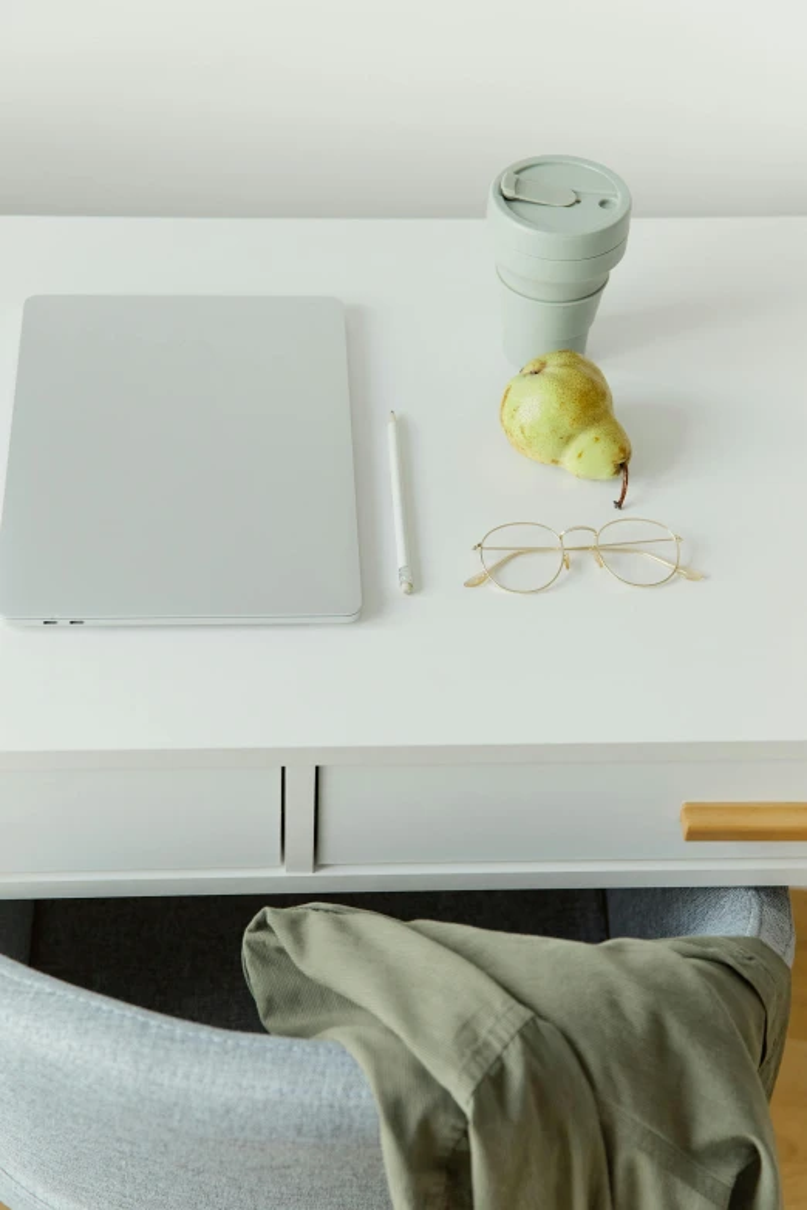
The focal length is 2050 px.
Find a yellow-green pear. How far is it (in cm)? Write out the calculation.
Location: (566, 418)
Edge pixels: (523, 370), (626, 490)
Size in pixels = sqrt((626 - 523)**2 + (490 - 370)**2) = 158 px
Physical size ~ 10.0 cm
Distance from the camera = focal length * physical size / size in pixels = 2050 * 10.0 / 158 = 129.7 cm
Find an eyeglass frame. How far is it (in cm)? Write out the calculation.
Location: (569, 550)
Edge pixels: (480, 557), (699, 572)
Size in pixels = sqrt((699 - 480)**2 + (572 - 557)**2) = 220 px
Physical size ~ 13.5 cm
Distance from the camera = focal length * physical size / size in pixels = 2050 * 13.5 / 220 = 125.8 cm
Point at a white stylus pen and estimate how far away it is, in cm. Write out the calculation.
Location: (399, 509)
Edge pixels: (391, 411), (407, 592)
Size in pixels = sqrt((407 - 391)**2 + (592 - 411)**2) = 182 px
Physical size ~ 11.1 cm
Distance from the camera = focal length * physical size / size in pixels = 2050 * 11.1 / 182 = 125.0 cm
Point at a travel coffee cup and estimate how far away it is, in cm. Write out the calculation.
Location: (555, 249)
Edge pixels: (538, 356), (569, 156)
Size in pixels = sqrt((569 - 538)**2 + (356 - 156)**2) = 202 px
Physical size ~ 12.9 cm
Distance from the camera = focal length * physical size / size in pixels = 2050 * 12.9 / 202 = 130.9 cm
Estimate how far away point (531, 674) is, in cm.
121.3
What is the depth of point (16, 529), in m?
1.24
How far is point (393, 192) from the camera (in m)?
1.61
